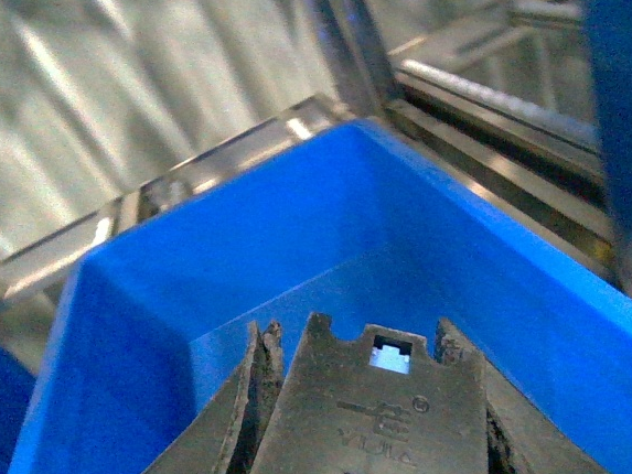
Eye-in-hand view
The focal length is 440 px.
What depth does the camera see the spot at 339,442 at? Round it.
3 in.
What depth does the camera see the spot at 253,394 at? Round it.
3 in.
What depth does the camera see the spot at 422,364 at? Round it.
3 in.
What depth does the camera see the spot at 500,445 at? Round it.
3 in.
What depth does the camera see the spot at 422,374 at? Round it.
3 in.
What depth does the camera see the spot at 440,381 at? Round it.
3 in.
